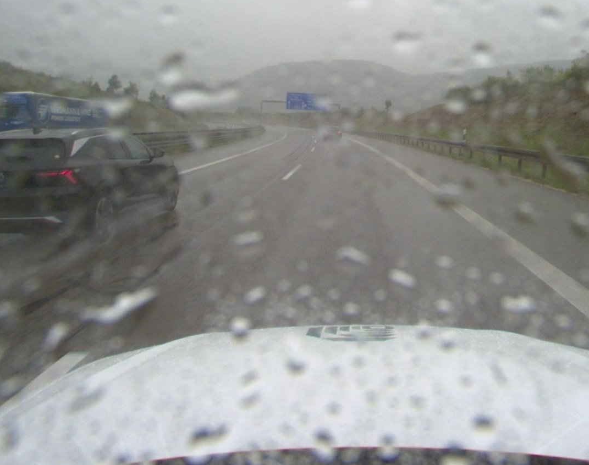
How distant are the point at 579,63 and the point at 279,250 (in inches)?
1210

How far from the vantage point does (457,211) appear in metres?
9.14

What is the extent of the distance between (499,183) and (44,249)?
412 inches

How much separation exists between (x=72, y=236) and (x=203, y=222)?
7.86ft

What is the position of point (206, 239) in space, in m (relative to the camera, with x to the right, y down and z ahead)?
(-1.15, 0.05, 7.53)

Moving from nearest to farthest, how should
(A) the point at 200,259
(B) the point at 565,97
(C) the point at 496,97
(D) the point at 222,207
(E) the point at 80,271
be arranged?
(E) the point at 80,271, (A) the point at 200,259, (D) the point at 222,207, (B) the point at 565,97, (C) the point at 496,97

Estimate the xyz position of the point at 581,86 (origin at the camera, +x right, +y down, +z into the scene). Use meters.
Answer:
(17.14, -8.49, 29.36)

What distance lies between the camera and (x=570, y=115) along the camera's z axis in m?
24.5

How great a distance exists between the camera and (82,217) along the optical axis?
663 cm

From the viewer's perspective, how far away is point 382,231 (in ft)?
24.4

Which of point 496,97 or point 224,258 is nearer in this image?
point 224,258

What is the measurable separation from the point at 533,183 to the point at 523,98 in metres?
27.7

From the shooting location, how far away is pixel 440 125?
164 ft

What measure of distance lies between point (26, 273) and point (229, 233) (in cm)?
277

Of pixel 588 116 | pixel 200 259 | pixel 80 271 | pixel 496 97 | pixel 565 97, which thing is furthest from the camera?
pixel 496 97

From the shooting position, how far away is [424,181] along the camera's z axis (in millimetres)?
13677

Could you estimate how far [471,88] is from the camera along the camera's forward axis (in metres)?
55.2

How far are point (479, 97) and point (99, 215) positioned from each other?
47953mm

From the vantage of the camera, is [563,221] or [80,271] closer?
[80,271]

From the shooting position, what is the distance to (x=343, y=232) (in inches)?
298

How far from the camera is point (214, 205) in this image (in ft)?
35.5

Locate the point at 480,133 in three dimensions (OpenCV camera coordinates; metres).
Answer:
(12.77, -6.64, 34.88)

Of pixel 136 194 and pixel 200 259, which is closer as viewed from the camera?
pixel 200 259
